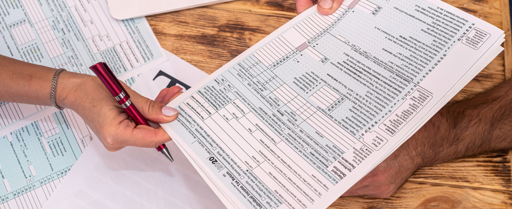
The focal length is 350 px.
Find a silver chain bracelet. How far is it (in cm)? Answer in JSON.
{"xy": [55, 88], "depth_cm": 44.9}
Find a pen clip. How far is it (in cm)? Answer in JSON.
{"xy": [115, 79], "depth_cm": 38.6}
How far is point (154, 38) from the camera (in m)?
0.55
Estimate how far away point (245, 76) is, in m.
0.43
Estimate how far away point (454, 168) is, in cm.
46.2
